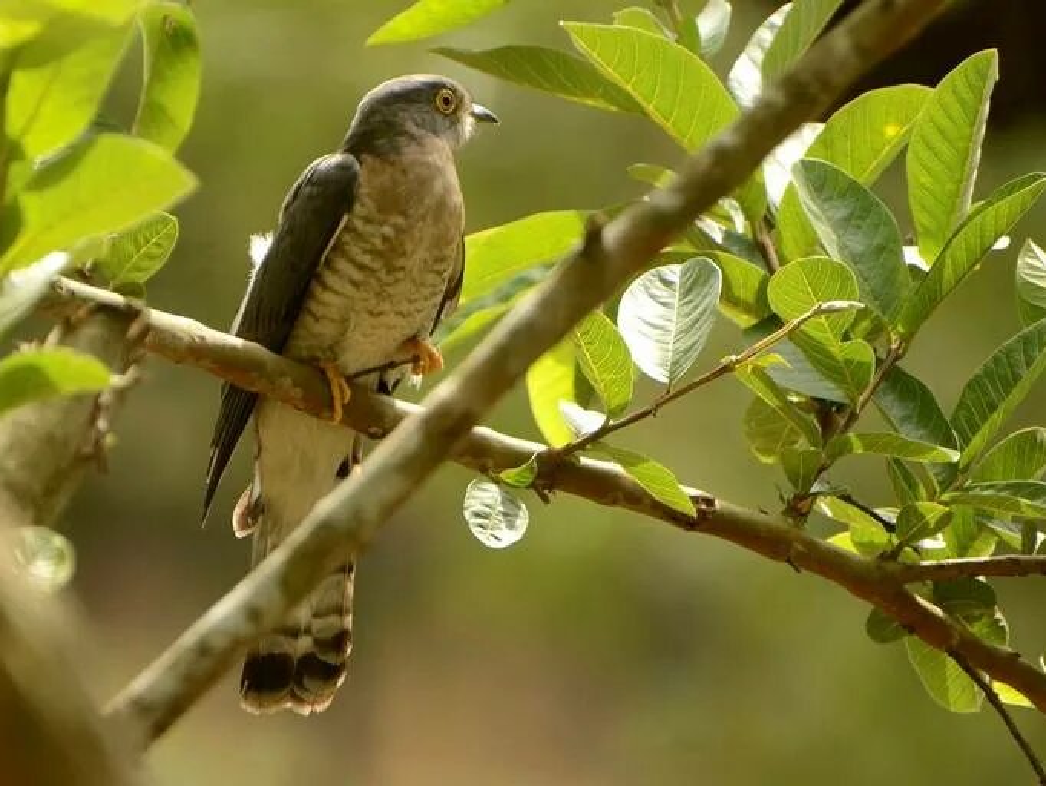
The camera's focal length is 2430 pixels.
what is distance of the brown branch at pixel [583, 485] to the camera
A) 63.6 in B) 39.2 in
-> B) 39.2 in
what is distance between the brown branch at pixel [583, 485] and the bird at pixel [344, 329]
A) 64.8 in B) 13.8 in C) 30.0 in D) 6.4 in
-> B) 13.8 in
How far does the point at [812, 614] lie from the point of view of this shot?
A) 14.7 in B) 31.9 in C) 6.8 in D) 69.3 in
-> D) 69.3 in
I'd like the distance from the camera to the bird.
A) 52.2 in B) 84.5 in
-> A) 52.2 in
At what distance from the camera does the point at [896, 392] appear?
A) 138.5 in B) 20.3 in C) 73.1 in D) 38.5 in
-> D) 38.5 in
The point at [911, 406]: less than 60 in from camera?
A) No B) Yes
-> B) Yes
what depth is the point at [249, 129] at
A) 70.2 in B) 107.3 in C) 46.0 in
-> A) 70.2 in
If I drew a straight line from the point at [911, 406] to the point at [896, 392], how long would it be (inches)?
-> 0.3 in
